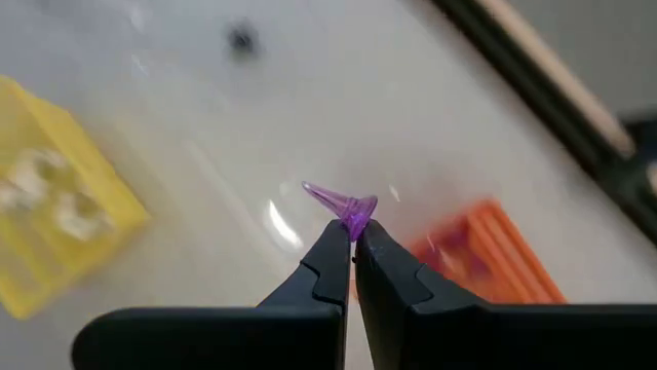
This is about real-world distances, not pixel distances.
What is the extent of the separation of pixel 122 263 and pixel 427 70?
314mm

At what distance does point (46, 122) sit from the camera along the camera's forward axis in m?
0.24

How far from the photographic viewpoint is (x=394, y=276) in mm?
70

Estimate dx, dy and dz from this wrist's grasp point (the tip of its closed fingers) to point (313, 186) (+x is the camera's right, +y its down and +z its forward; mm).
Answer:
(-22, -16, 168)

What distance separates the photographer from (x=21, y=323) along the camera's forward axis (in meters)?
0.31

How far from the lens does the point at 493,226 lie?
0.23m

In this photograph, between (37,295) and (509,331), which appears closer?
(509,331)

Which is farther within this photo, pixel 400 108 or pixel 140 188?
pixel 140 188

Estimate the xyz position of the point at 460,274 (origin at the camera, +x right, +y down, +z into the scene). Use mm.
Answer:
(106, 73, 265)

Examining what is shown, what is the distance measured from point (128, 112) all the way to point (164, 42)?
0.231 feet

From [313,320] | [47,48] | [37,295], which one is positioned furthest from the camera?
[47,48]

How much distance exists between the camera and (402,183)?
0.899 ft

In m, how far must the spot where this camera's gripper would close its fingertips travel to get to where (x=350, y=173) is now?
0.17

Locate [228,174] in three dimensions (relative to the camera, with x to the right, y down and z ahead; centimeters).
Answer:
(-8.5, -0.8, 28.9)

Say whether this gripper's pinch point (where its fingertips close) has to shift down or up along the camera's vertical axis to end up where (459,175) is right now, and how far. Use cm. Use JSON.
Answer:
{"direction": "up", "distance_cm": 2.5}

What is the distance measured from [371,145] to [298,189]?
0.07m

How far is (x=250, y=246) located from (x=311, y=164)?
0.09m

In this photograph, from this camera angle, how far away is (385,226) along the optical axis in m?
0.28

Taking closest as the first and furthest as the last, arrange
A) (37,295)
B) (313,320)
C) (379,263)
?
(313,320) → (379,263) → (37,295)

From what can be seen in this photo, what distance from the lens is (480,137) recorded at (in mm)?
268

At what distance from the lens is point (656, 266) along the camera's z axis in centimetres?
25.5

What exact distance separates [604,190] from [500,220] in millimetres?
113

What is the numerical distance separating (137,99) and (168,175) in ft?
0.25

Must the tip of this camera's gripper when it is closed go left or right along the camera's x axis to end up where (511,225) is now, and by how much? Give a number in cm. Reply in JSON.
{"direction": "right", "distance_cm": 10.8}

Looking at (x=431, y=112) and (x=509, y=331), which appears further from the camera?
(x=431, y=112)

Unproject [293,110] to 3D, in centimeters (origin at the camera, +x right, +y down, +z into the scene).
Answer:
(-2.9, -6.2, 28.3)

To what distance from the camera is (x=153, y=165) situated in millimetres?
295
